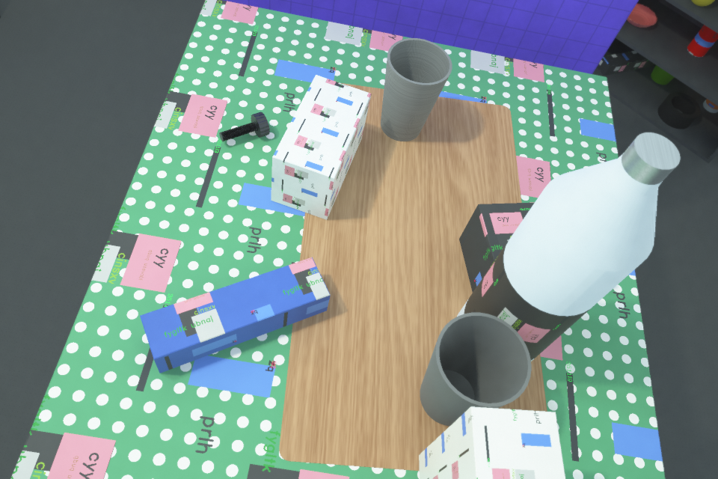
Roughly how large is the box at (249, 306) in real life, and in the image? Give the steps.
Real size ≈ 17.4 cm
Edges: (149, 344), (322, 279)
Size in pixels = √((322 - 149)² + (344 - 279)²) = 185 px
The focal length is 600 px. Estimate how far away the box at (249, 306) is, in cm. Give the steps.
Distance from the camera = focal length · real size / size in pixels = 600 · 17.4 / 185 = 56.4 cm
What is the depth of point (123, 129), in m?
1.537
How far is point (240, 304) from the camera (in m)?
0.575
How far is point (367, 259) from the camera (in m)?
0.667
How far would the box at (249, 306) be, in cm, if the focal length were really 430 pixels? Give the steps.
Distance from the camera = focal length · real size / size in pixels = 430 · 17.4 / 185 = 40.4 cm
